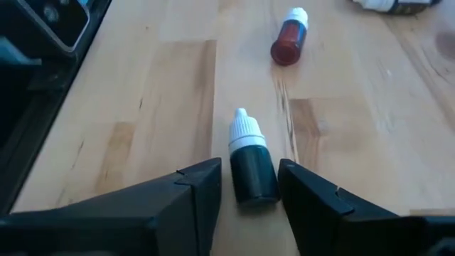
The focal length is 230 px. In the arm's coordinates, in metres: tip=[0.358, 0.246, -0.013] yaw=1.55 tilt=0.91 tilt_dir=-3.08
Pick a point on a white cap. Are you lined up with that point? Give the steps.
White cap: pixel (246, 131)
Going straight down, the gripper lands at: (255, 168)
Gap right in the picture ~ -0.002 m
Gap up in the picture ~ 0.012 m
Picture right, in the arm's axes = (cos(yaw), sin(yaw)) = (cos(1.55), sin(1.55)) = (0.021, 1.000)
Picture up, in the arm's axes = (-sin(yaw), cos(yaw)) = (-1.000, 0.021)
Move = gap right * picture right + gap up * picture up = -0.002 * (0.021, 1.000) + 0.012 * (-1.000, 0.021) = (-0.012, -0.002) m
Goal = tip + move = (0.358, 0.246) + (-0.012, -0.002) = (0.346, 0.244) m
Distance to move = sqrt((-0.012)**2 + (-0.002)**2) = 0.012 m
Lined up (within 0.02 m)? 0.012 < 0.02, so yes
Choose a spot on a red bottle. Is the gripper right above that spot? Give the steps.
Red bottle: pixel (289, 39)
Going straight down, the gripper lands at: (255, 168)
Gap right in the picture ~ 0.024 m
Gap up in the picture ~ 0.069 m
Picture right, in the arm's axes = (cos(yaw), sin(yaw)) = (cos(1.55), sin(1.55)) = (0.021, 1.000)
Picture up, in the arm's axes = (-sin(yaw), cos(yaw)) = (-1.000, 0.021)
Move = gap right * picture right + gap up * picture up = 0.024 * (0.021, 1.000) + 0.069 * (-1.000, 0.021) = (-0.068, 0.025) m
Goal = tip + move = (0.358, 0.246) + (-0.068, 0.025) = (0.290, 0.271) m
Distance to move = sqrt((-0.068)**2 + 0.025**2) = 0.072 m
Lined up (within 0.02 m)? 0.072 >= 0.02, so no
